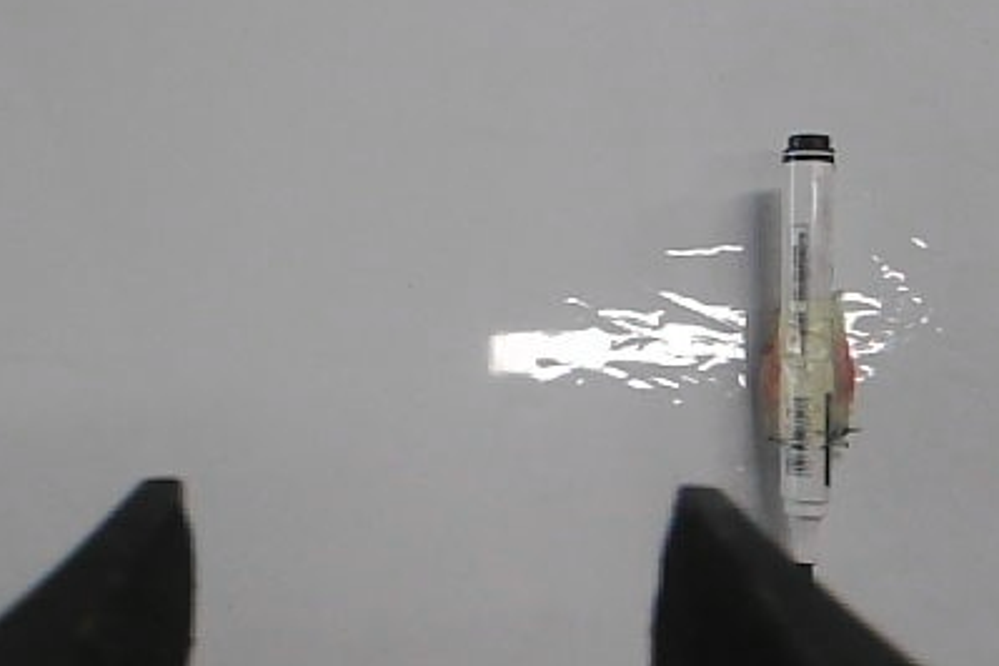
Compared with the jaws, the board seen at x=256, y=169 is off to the left.
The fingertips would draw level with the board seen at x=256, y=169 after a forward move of 287 mm.
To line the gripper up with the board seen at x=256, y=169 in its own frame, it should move 52 mm left and 55 mm down.
